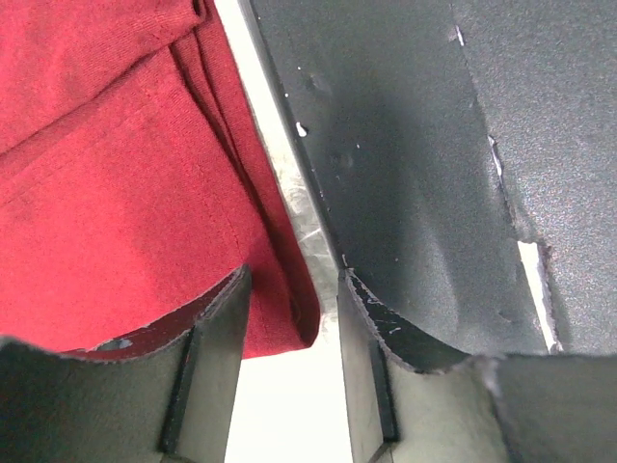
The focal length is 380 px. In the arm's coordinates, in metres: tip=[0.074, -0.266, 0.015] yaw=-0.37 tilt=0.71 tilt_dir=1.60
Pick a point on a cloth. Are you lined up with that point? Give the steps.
Cloth: at (140, 192)
Spot straight below the gripper: (298, 273)
Gap right in the picture ≈ -0.075 m
Gap up in the picture ≈ 0.030 m
Picture right, in the arm's axes = (cos(yaw), sin(yaw)) = (cos(-0.37), sin(-0.37)) = (0.932, -0.362)
Picture up, in the arm's axes = (-sin(yaw), cos(yaw)) = (0.362, 0.932)
Move = gap right × picture right + gap up × picture up = -0.075 × (0.932, -0.362) + 0.030 × (0.362, 0.932) = (-0.059, 0.055) m
New position = tip + move = (0.074, -0.266) + (-0.059, 0.055) = (0.015, -0.211) m
Length of the move = √((-0.059)² + 0.055²) = 0.081 m
Lined up (within 0.02 m)? 0.081 ≥ 0.02, so no
